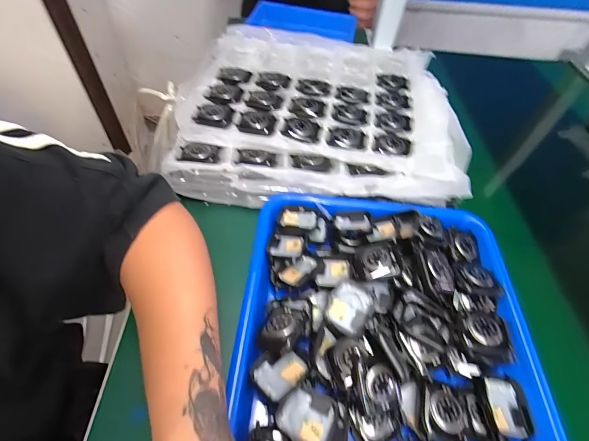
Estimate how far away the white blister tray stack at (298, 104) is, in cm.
46.4
